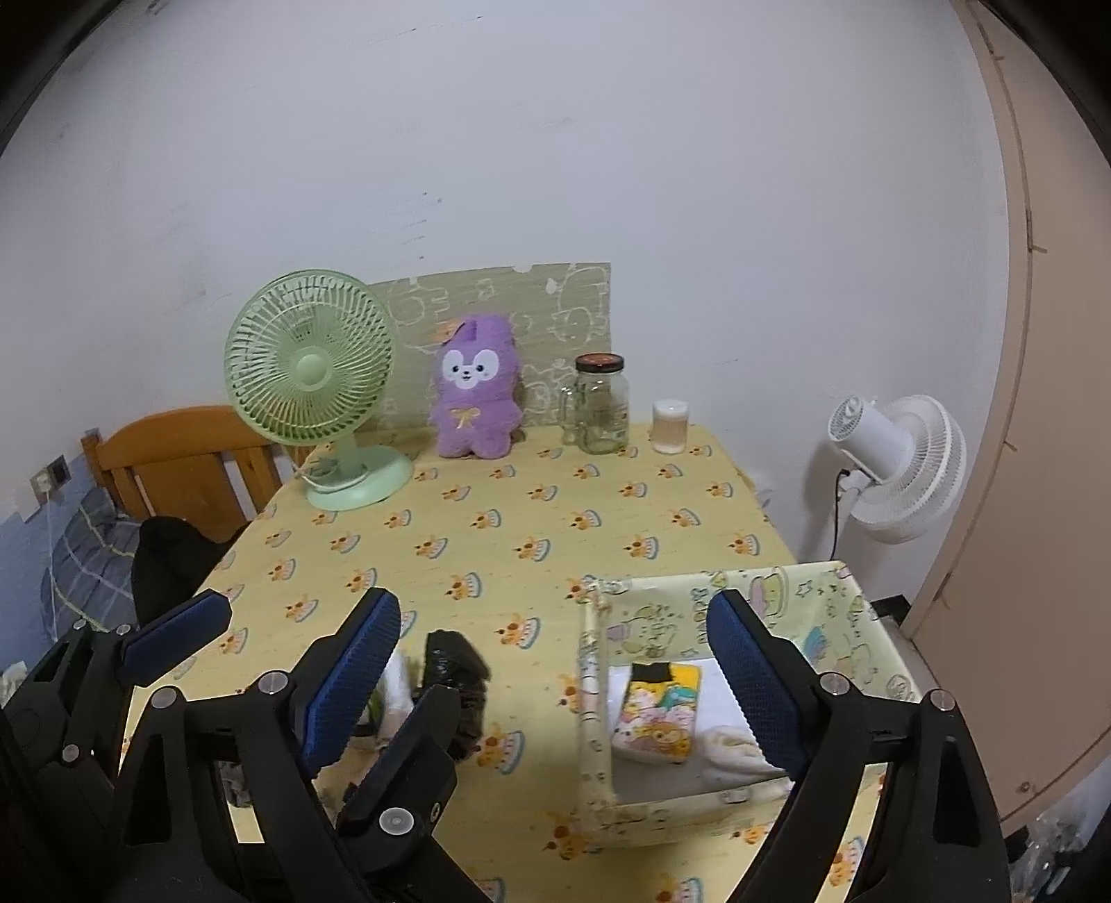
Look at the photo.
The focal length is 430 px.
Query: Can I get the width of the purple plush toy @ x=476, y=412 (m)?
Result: That'd be about 0.120 meters.
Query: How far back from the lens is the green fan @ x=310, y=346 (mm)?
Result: 398 millimeters or so.
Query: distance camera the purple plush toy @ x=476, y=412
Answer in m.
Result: It's 0.610 meters away.
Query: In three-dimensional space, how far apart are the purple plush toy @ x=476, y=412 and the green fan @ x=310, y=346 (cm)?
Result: approx 26.6 centimeters
